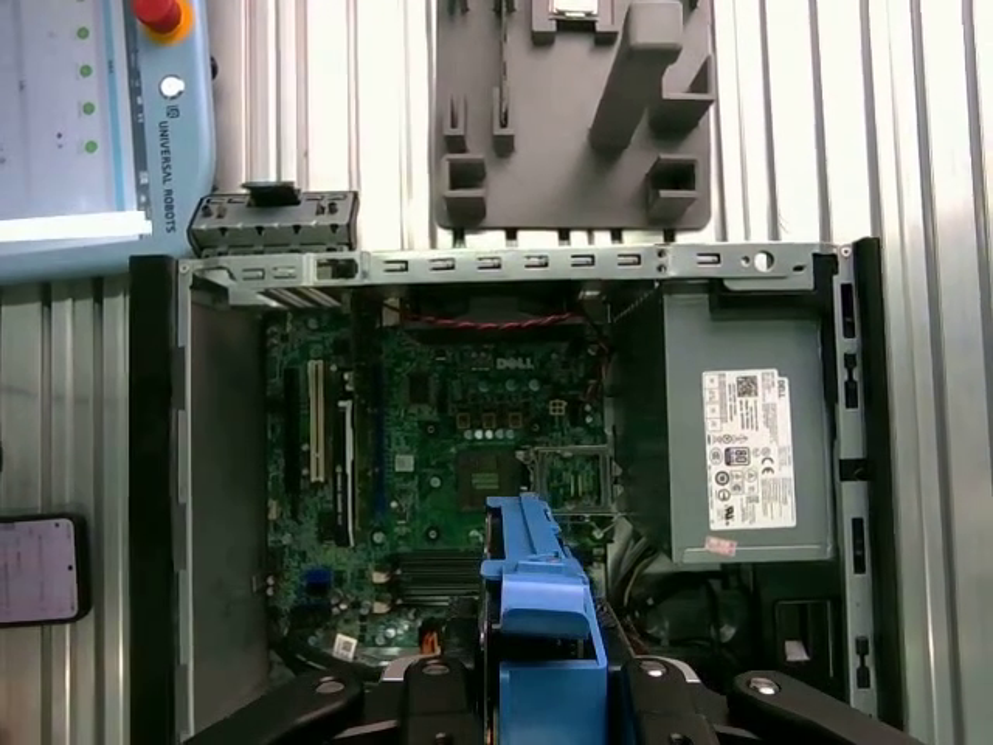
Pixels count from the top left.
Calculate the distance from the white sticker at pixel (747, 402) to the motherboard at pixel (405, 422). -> 23.6 centimeters
